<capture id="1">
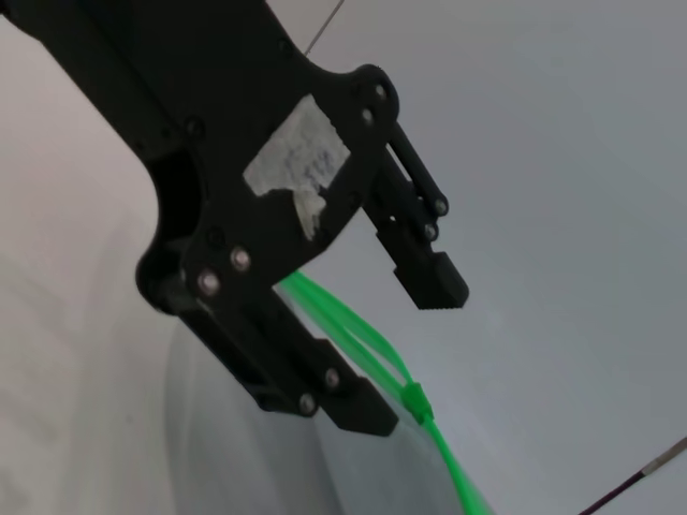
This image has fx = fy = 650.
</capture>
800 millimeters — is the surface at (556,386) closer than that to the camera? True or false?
true
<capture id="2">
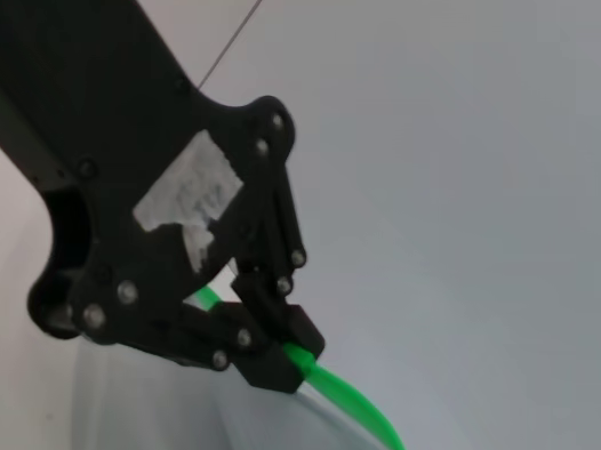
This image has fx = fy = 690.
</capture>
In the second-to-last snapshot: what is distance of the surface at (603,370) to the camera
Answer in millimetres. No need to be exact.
about 404 millimeters
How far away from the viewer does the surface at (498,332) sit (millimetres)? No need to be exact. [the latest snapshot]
about 432 millimeters
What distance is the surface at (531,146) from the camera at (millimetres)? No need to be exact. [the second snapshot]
about 437 millimeters
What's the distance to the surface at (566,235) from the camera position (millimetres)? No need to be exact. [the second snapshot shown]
about 416 millimeters
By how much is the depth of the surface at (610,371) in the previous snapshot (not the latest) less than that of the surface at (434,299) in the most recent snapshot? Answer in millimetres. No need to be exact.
61 millimeters
